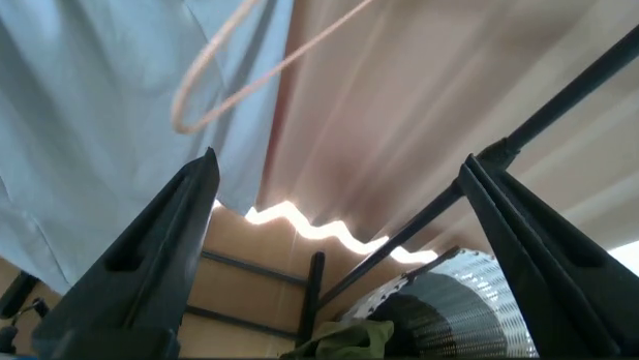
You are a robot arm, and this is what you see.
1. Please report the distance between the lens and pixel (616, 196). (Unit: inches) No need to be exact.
Depth: 29 in.
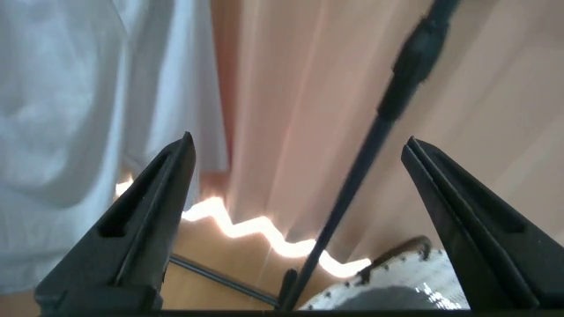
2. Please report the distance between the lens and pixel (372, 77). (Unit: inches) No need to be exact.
Depth: 20 in.
